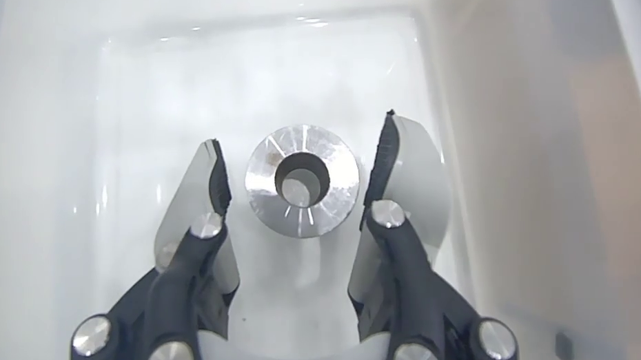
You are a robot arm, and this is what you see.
**Question:** Find the true width of the silver metal bushing located at (302, 176).
A) 11.2cm B) 3.8cm C) 19.4cm D) 6.5cm
**Answer:** B) 3.8cm

**Question:** Depth of the silver metal bushing located at (302, 176) from the viewer?
A) 7.6cm B) 11.9cm C) 18.5cm
**Answer:** B) 11.9cm

